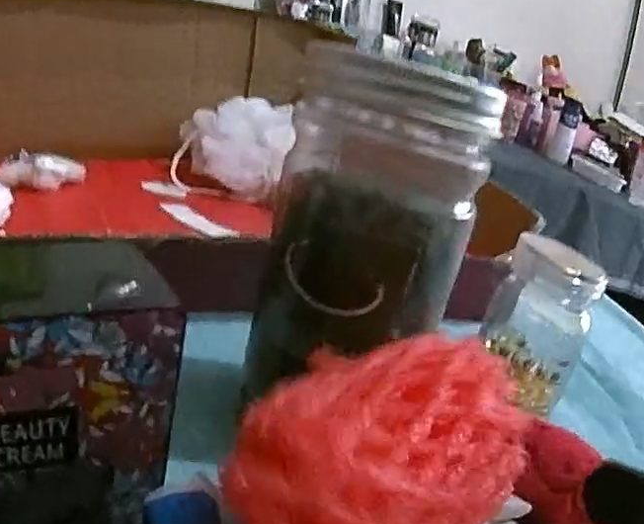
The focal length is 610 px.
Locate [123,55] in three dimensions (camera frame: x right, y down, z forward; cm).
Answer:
(-13.8, -16.7, 43.9)

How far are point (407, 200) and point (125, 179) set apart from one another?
12.22 inches

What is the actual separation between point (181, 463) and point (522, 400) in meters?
0.142

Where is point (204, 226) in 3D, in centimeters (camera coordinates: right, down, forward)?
(-6.7, -2.1, 35.5)

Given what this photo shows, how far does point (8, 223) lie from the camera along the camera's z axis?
0.306 metres

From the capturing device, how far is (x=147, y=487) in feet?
0.449

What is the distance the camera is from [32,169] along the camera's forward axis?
36.2cm

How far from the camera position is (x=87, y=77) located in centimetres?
43.2

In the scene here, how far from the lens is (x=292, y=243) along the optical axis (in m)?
0.172

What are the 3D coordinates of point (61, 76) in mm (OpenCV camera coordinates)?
(-182, -152, 421)

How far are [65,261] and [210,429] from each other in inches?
3.34

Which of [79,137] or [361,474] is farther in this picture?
[79,137]

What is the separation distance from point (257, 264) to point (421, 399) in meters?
0.144

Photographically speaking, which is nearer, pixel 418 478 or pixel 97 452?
pixel 418 478

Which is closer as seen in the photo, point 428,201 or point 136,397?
point 136,397

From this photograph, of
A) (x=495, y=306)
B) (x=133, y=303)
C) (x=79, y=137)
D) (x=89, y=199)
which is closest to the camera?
(x=133, y=303)

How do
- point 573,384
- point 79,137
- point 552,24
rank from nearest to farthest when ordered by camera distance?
point 573,384 → point 79,137 → point 552,24

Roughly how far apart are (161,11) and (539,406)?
380mm

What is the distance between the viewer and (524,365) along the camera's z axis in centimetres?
23.3

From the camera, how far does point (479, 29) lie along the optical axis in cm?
163.1

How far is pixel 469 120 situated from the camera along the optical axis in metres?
0.153

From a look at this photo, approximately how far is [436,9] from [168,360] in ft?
5.386

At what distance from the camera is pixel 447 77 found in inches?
5.78
